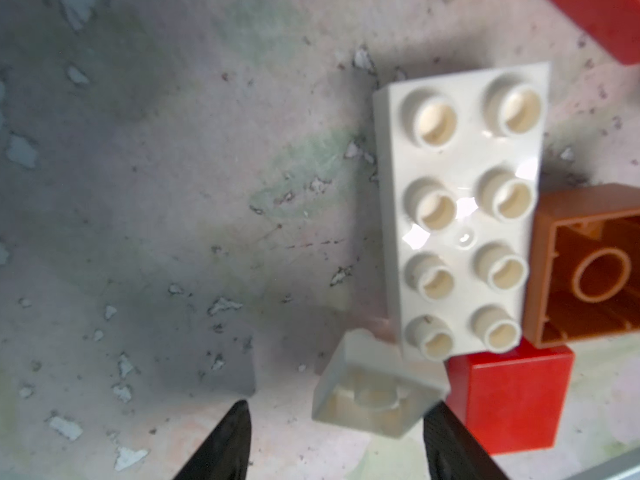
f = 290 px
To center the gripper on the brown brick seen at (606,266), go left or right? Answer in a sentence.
The side of the gripper that the brown brick seen at (606,266) is on is the right.
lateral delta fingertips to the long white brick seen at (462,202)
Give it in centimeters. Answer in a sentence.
Laterally, the long white brick seen at (462,202) lies away from the gripper tips by 2.8 centimeters right.
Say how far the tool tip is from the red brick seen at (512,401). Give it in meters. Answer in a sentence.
Measured at the fingertips, my distance to the red brick seen at (512,401) is 0.056 meters.
